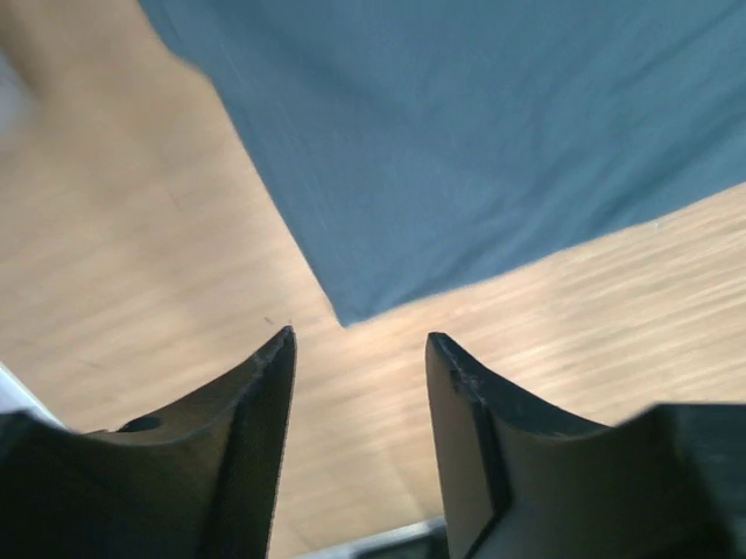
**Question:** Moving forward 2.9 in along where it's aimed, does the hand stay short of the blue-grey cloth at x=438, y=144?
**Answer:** yes

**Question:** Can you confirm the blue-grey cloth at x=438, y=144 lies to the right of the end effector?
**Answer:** yes

